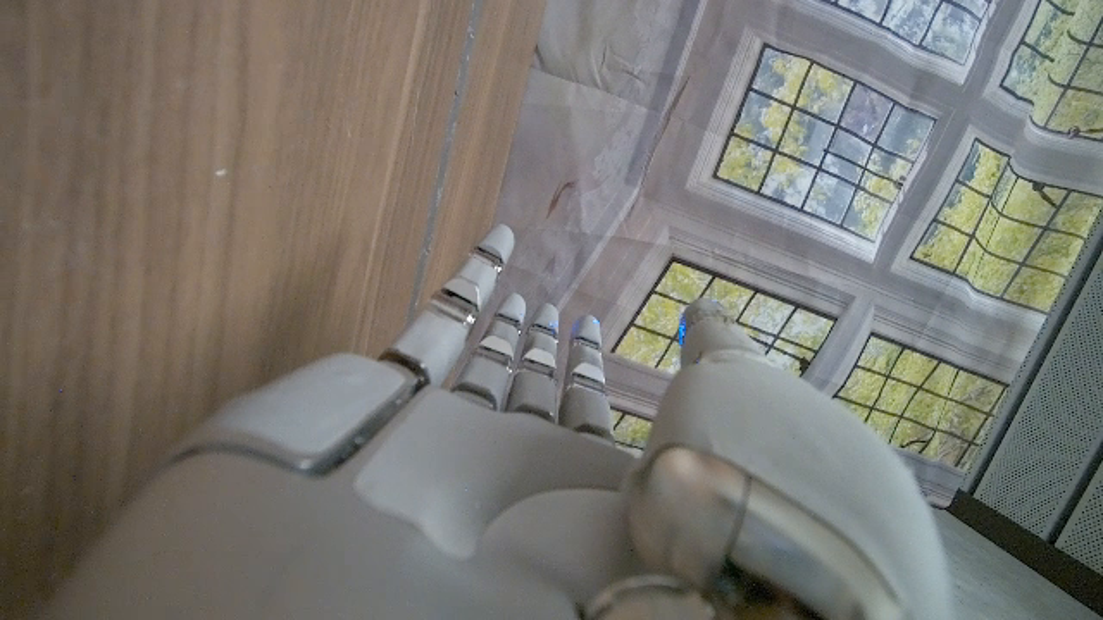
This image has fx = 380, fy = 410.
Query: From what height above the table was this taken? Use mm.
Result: approximately 113 mm
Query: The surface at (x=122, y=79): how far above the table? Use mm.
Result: approximately 0 mm
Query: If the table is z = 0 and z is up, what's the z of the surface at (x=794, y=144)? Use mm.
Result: approximately 380 mm
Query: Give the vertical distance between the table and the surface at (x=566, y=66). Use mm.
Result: approximately 46 mm
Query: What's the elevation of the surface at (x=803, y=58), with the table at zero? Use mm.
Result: approximately 349 mm
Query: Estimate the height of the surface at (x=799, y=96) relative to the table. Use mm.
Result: approximately 362 mm
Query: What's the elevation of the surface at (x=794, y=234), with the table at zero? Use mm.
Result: approximately 430 mm
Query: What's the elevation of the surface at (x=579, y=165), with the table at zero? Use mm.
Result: approximately 100 mm
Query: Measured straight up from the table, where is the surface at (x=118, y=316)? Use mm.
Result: approximately 0 mm
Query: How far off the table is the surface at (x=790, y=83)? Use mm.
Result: approximately 344 mm
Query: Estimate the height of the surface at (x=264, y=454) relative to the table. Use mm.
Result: approximately 80 mm
